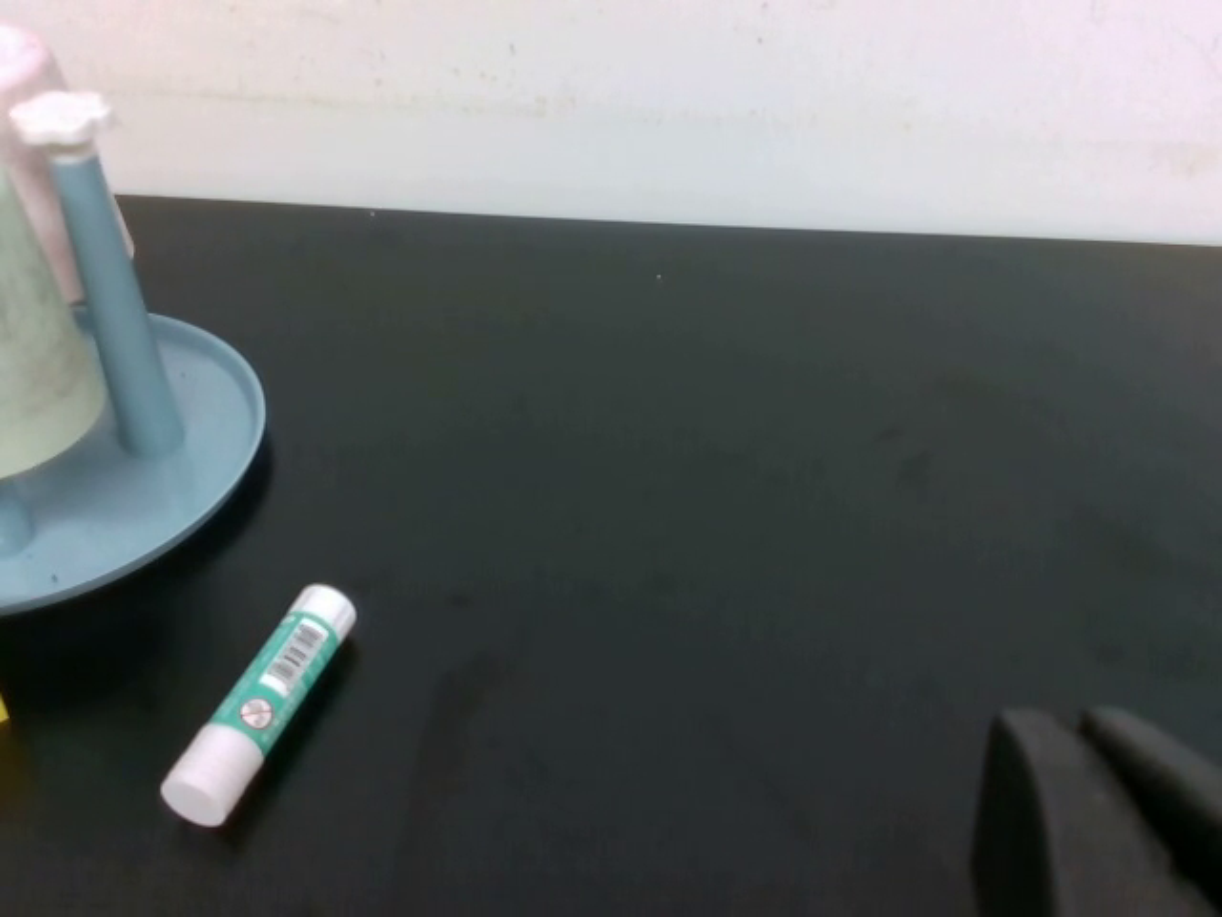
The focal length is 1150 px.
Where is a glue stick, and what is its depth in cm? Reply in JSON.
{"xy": [218, 765], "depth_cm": 28.1}
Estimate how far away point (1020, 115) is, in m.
0.51
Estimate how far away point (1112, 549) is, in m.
0.38
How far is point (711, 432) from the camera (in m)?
0.42
